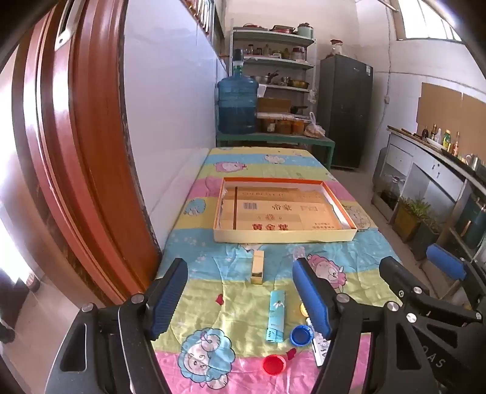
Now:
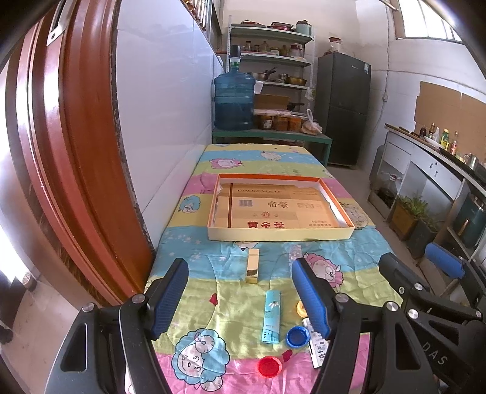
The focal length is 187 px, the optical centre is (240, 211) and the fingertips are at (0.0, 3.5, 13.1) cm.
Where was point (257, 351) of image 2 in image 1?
[262, 350]
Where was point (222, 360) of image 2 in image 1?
[227, 358]
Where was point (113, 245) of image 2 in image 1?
[121, 247]
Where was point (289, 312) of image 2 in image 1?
[294, 312]
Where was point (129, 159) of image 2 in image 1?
[136, 162]
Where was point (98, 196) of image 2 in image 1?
[107, 198]
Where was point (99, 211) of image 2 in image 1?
[107, 213]
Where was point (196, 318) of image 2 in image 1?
[203, 318]
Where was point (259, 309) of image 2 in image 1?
[264, 309]
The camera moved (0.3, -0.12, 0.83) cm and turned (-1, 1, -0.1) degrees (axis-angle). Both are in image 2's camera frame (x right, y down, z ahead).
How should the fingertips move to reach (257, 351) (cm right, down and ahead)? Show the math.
In image 1: (262, 350)
Lens distortion: too large to triangulate
Depth ≈ 18.8 cm
Right of the camera ≈ 2.1 cm
Down from the camera ≈ 17.8 cm
From the fingertips = (right, down, depth) - fingertips = (2.1, 17.8, 18.8) - (0.0, 3.5, 13.1) = (2.1, 14.3, 5.7) cm
Would the fingertips close on that exact spot? no
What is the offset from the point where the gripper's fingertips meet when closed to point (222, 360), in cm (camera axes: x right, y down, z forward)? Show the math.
In image 1: (227, 358)
Lens distortion: too large to triangulate
Depth ≈ 17.6 cm
Right of the camera ≈ -2.3 cm
Down from the camera ≈ 18.4 cm
From the fingertips = (right, down, depth) - fingertips = (-2.3, 18.4, 17.6) - (0.0, 3.5, 13.1) = (-2.3, 14.9, 4.5) cm
Would the fingertips close on that exact spot? no
